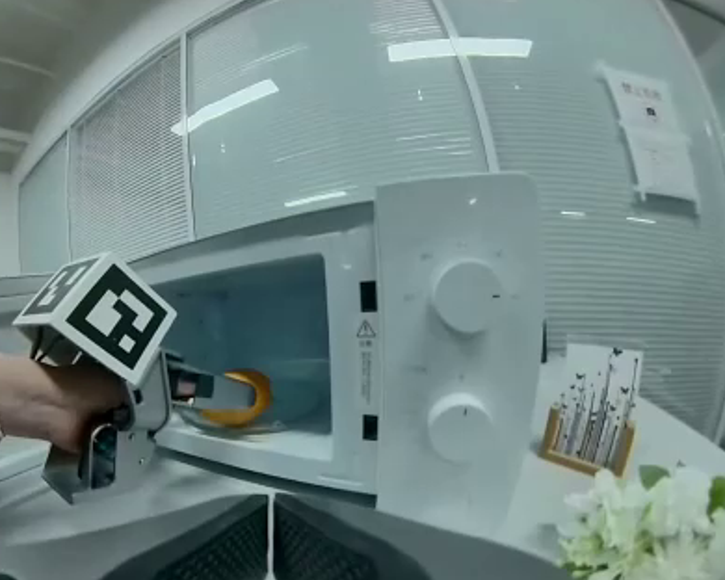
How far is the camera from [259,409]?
255mm

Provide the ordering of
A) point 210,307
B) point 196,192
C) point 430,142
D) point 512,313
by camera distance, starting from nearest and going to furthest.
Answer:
point 512,313 < point 210,307 < point 430,142 < point 196,192

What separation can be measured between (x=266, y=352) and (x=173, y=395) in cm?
34.9

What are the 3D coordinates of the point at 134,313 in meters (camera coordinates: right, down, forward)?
(-0.142, 0.008, 0.140)

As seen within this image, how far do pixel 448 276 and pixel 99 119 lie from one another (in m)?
2.08

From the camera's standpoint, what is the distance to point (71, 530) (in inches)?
3.79

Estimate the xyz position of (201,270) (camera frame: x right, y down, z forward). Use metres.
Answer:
(-0.147, -0.024, 0.237)

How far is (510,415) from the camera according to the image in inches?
6.38

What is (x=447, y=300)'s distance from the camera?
158 millimetres

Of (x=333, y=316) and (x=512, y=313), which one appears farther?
(x=333, y=316)

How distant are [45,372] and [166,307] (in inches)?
3.83

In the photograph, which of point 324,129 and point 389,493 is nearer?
point 389,493

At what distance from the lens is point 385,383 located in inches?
7.11

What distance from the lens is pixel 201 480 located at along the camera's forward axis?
0.722 ft

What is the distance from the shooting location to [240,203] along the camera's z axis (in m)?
0.97

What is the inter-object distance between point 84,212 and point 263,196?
122.5 centimetres

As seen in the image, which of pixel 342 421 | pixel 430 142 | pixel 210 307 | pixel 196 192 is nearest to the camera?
pixel 342 421

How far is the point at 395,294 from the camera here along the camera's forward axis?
178mm

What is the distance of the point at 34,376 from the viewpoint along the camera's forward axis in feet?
0.30

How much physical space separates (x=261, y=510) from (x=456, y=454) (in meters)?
0.12

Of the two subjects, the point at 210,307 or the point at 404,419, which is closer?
the point at 404,419

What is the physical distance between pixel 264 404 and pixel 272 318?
0.26m

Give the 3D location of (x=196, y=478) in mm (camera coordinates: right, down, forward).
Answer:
(-173, 205, 222)
